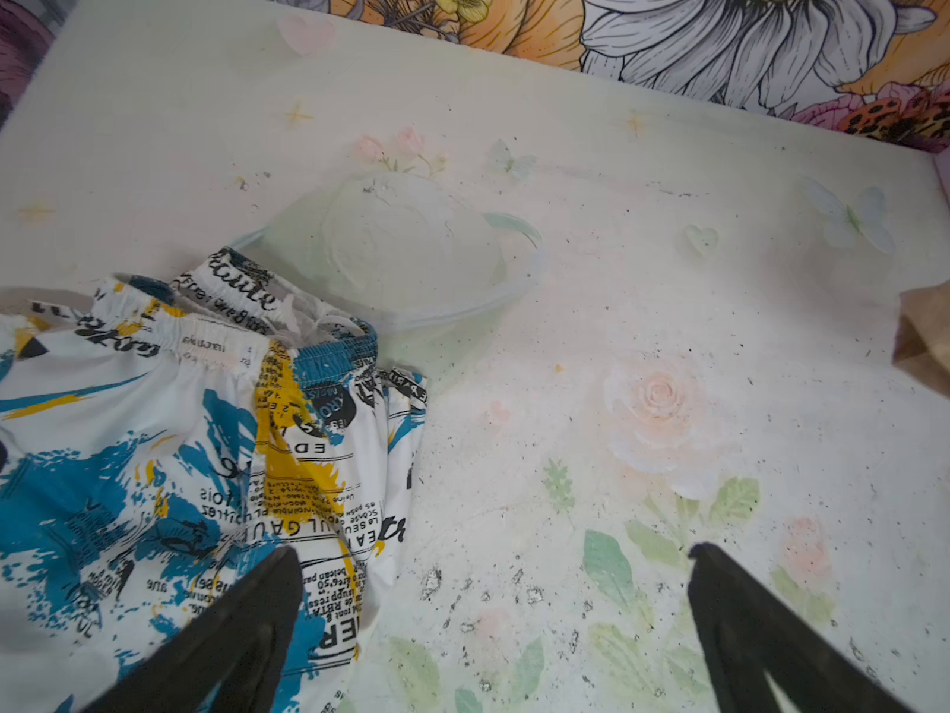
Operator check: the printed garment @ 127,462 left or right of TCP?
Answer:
left
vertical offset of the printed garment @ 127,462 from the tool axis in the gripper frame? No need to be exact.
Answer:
down by 0.07 m
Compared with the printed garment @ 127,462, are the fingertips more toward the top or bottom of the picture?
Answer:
bottom
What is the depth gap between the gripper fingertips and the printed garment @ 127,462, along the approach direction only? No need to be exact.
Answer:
0.12 m
